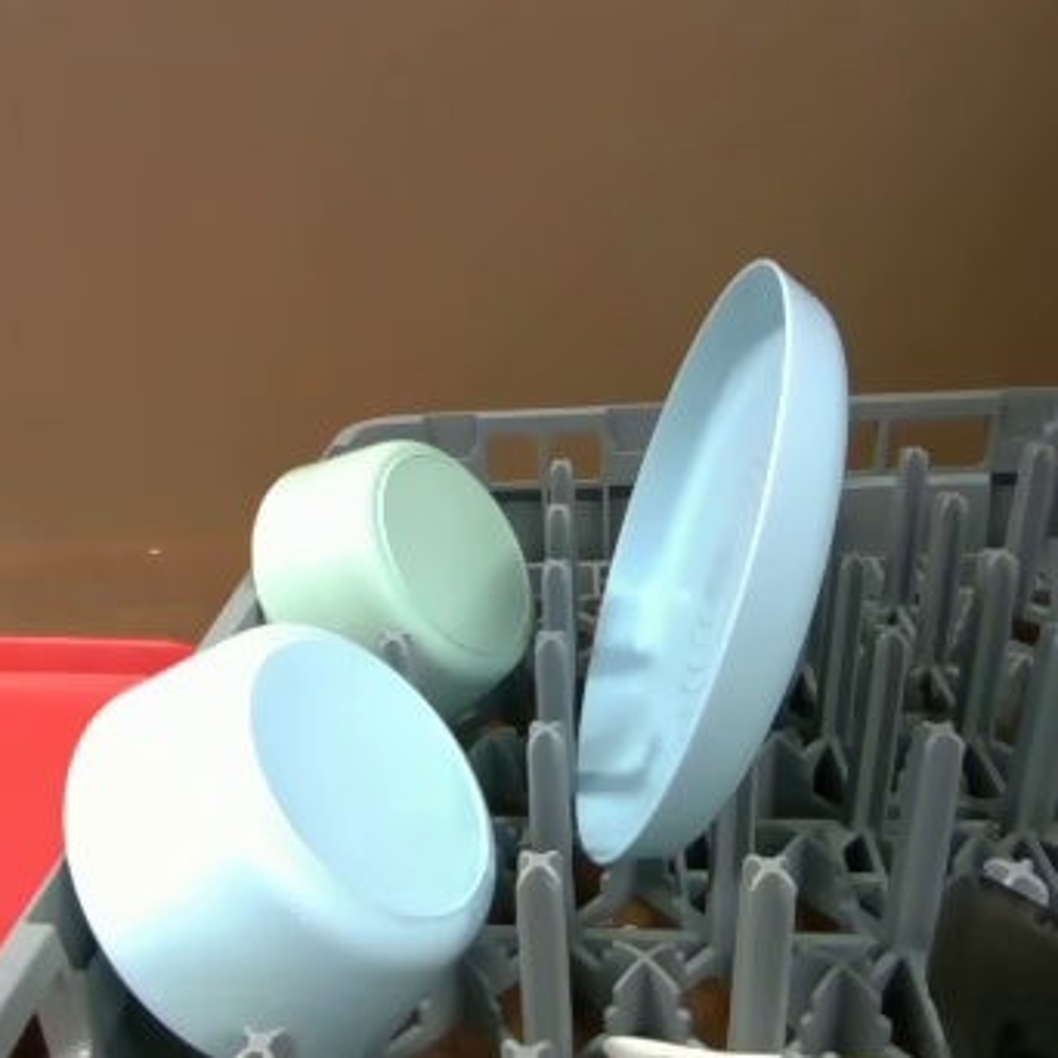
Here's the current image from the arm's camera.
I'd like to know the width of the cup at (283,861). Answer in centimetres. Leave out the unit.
10.8
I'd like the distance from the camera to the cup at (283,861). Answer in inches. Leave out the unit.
8.7
